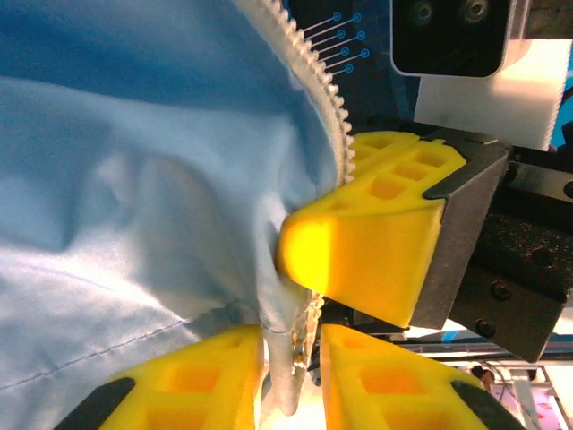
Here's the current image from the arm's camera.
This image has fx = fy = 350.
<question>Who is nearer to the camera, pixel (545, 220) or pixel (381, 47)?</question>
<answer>Pixel (545, 220).</answer>
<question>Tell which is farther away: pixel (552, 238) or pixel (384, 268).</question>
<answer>Pixel (552, 238).</answer>
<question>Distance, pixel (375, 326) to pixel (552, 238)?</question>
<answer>37.5 centimetres.</answer>
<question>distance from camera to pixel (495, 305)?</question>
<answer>12.3 centimetres.</answer>
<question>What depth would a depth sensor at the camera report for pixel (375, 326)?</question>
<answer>45.8 centimetres.</answer>
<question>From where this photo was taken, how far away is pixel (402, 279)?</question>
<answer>8.6 centimetres.</answer>
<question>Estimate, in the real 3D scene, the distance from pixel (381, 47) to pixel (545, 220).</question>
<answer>71.1 centimetres.</answer>
